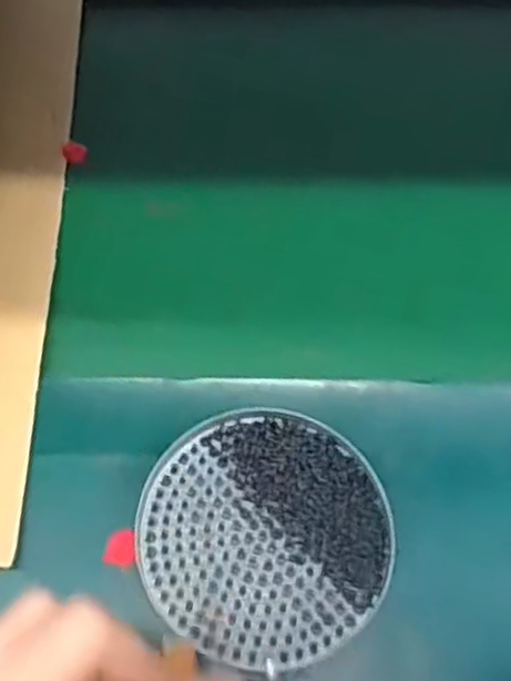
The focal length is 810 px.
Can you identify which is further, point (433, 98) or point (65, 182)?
point (433, 98)

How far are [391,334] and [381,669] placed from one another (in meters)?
0.183

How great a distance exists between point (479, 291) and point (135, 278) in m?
0.198

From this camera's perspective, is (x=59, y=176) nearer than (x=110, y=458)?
No

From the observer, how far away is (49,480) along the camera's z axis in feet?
1.299

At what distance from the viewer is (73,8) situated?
21.64 inches

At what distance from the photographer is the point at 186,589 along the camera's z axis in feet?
1.206

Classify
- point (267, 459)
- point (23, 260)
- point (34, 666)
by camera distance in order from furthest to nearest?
point (23, 260) > point (267, 459) > point (34, 666)

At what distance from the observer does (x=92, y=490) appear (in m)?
0.394

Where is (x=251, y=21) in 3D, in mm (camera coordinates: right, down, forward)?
(-4, -232, 577)

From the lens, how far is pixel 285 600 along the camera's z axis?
36.7 cm

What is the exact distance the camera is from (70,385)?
16.50 inches

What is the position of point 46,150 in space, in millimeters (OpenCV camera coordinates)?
(-132, -120, 494)

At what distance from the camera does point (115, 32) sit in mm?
550

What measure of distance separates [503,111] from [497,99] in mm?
11

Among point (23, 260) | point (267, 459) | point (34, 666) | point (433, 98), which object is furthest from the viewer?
point (433, 98)

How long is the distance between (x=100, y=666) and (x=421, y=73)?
511mm

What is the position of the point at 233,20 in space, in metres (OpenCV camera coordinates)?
(-0.017, -0.233, 0.576)

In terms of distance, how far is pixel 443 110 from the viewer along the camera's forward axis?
0.637 metres

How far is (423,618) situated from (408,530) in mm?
39

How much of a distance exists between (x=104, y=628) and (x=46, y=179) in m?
0.306

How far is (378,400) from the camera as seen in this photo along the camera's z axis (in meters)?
0.414

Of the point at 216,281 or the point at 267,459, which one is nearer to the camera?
the point at 267,459
